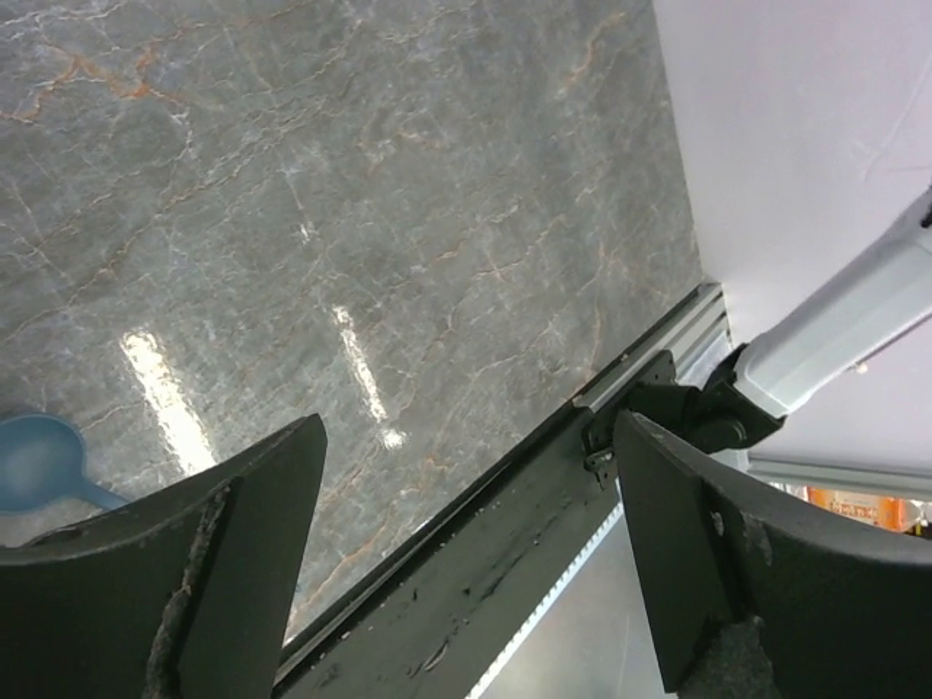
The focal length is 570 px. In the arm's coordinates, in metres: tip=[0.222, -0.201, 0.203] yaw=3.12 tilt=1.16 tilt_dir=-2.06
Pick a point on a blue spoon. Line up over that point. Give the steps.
Blue spoon: pixel (40, 444)
Where the gripper would land: (192, 411)
Gap right in the picture: about -0.064 m
Gap up in the picture: about -0.012 m
Picture right, in the arm's axes = (cos(yaw), sin(yaw)) = (cos(3.12), sin(3.12)) = (-1.000, 0.022)
Picture up, in the arm's axes = (-sin(yaw), cos(yaw)) = (-0.022, -1.000)
Move = gap right * picture right + gap up * picture up = -0.064 * (-1.000, 0.022) + (-0.012) * (-0.022, -1.000) = (0.064, 0.011) m
Goal = tip + move = (0.222, -0.201) + (0.064, 0.011) = (0.286, -0.190) m
Length of the move = sqrt(0.064^2 + 0.011^2) = 0.065 m
Lined up before the move (within 0.02 m)? 0.065 >= 0.02, so no
